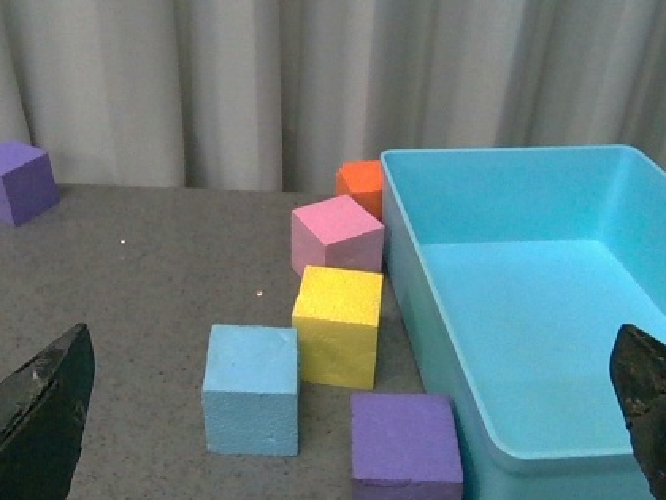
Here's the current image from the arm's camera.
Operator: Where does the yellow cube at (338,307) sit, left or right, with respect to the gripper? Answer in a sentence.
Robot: Aligning the TCP with the yellow cube at (338,307) requires a shift to the right.
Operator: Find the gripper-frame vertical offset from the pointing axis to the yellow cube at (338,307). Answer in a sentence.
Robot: The TCP, moving up or down in the gripper's own frame to center on the yellow cube at (338,307), needs to go 0.219 m down.
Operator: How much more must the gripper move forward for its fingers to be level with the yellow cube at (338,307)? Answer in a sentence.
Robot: Projected onto the approach axis, the distance from the fingertips to the yellow cube at (338,307) comes to 0.273 m.
